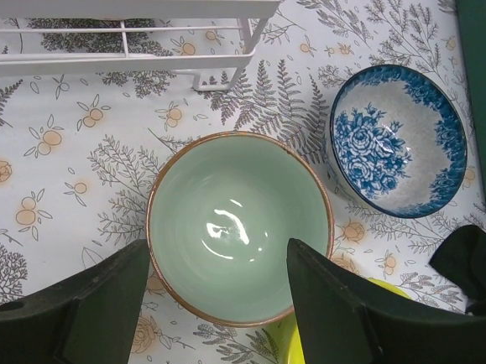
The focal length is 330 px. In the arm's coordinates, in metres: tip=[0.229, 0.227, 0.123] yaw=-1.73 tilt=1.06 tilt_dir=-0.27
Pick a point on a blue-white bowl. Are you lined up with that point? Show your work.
Blue-white bowl: pixel (398, 143)
Where the gripper would land, going straight down: (194, 252)
Offset right in the picture ≈ 0.181 m
Offset up in the picture ≈ 0.098 m
Picture right, in the arm's axes = (cos(yaw), sin(yaw)) = (cos(-1.73), sin(-1.73)) = (-0.159, -0.987)
Picture up, in the arm's axes = (-sin(yaw), cos(yaw)) = (0.987, -0.159)
Move = offset right · picture right + offset up · picture up = 0.181 · (-0.159, -0.987) + 0.098 · (0.987, -0.159) = (0.068, -0.194) m
Target = tip + move = (0.229, 0.227) + (0.068, -0.194) = (0.297, 0.033) m
Length of the move = √(0.068² + (-0.194)²) = 0.206 m
Lined up (within 0.02 m)? 0.206 ≥ 0.02, so no
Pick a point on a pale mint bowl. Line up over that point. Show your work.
Pale mint bowl: pixel (230, 199)
Where the gripper would land, going straight down: (194, 252)
Offset right in the picture ≈ 0.026 m
Offset up in the picture ≈ 0.039 m
Picture right, in the arm's axes = (cos(yaw), sin(yaw)) = (cos(-1.73), sin(-1.73)) = (-0.159, -0.987)
Picture up, in the arm's axes = (-sin(yaw), cos(yaw)) = (0.987, -0.159)
Move = offset right · picture right + offset up · picture up = 0.026 · (-0.159, -0.987) + 0.039 · (0.987, -0.159) = (0.034, -0.032) m
Target = tip + move = (0.229, 0.227) + (0.034, -0.032) = (0.263, 0.195) m
Length of the move = √(0.034² + (-0.032)²) = 0.047 m
Lined up to begin with (within 0.02 m)? 0.047 ≥ 0.02, so no
